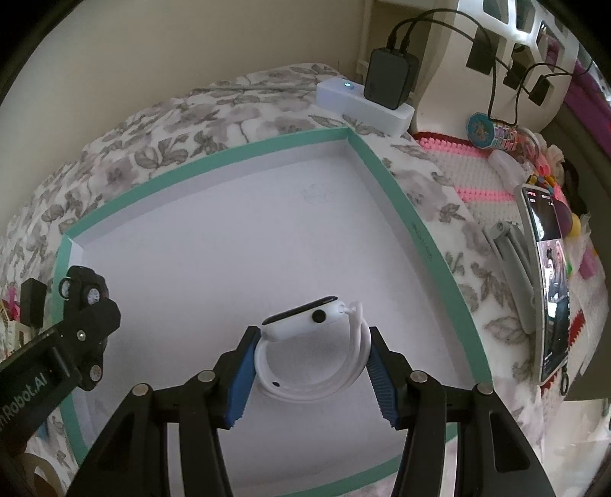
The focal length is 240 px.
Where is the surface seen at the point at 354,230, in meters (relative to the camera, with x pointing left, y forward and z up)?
(-0.031, 0.161, 0.027)

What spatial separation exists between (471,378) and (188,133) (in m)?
0.334

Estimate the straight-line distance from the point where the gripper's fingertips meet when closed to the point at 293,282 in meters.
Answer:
0.034

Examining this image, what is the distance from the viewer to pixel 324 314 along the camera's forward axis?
9.3 cm

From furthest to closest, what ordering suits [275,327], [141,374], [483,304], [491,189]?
[491,189], [483,304], [141,374], [275,327]

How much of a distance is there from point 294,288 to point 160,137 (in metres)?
0.261

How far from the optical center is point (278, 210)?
0.165 m

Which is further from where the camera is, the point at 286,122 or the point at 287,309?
the point at 286,122

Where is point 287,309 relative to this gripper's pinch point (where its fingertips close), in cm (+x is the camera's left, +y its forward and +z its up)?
(1.4, 0.9, 1.3)

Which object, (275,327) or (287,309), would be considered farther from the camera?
(287,309)

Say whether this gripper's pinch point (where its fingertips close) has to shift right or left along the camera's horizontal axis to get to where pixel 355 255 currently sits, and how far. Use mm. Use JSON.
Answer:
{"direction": "right", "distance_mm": 29}

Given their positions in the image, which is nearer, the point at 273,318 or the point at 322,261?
the point at 273,318

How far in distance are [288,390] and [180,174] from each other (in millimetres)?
168

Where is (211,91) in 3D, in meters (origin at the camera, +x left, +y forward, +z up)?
(0.152, 0.263, 0.275)

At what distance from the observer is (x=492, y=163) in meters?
0.231

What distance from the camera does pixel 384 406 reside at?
0.074m

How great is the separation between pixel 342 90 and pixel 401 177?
5.08 inches

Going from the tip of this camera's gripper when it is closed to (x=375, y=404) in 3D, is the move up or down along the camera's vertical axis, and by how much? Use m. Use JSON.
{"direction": "down", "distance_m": 0.041}

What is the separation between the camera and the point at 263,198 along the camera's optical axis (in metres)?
0.170

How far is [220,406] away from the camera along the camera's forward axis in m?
0.062

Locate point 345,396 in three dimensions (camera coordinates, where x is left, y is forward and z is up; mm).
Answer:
(-20, 118, -72)

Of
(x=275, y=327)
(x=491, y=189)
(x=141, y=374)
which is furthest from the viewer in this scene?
(x=491, y=189)

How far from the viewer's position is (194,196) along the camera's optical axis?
17.0cm

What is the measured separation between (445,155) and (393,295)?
0.678 feet

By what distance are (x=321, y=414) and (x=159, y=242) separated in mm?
165

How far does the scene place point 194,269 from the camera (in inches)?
5.77

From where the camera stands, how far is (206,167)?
158mm
